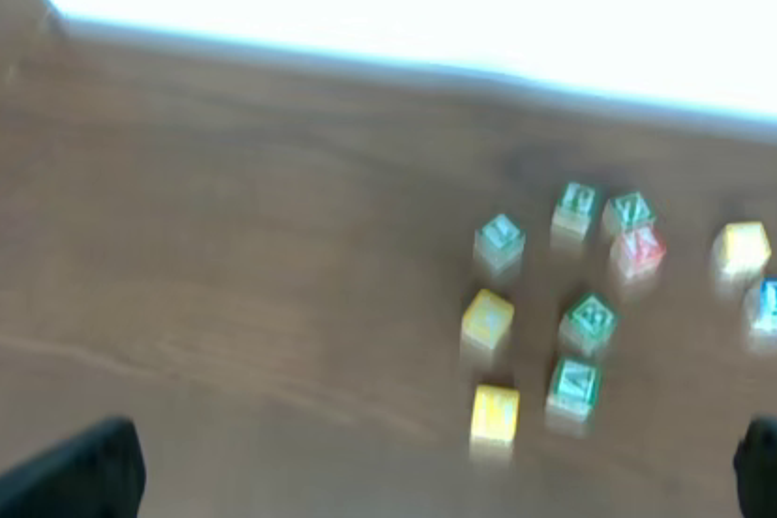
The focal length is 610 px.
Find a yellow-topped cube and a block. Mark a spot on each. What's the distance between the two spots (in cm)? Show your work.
Yellow-topped cube: at (494, 411), depth ≈ 42.6 cm
Block: at (590, 319), depth ≈ 45.5 cm
Difference across the image ≈ 9.6 cm
Depth difference = 45.5 - 42.6 = 2.9 cm
Total distance = √(difference across the image² + depth difference²) = √(9.6² + 2.9²) = 10.0 cm
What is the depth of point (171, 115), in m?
0.59
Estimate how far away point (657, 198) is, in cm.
53.7
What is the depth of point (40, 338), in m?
0.49
